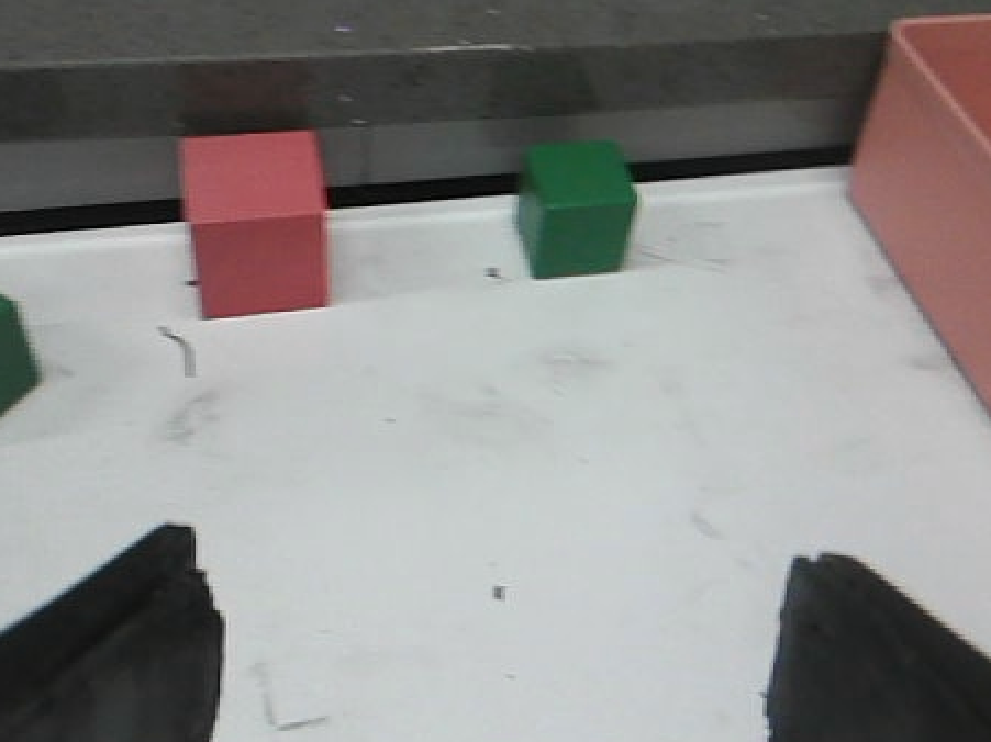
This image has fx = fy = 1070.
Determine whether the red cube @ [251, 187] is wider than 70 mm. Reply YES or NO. NO
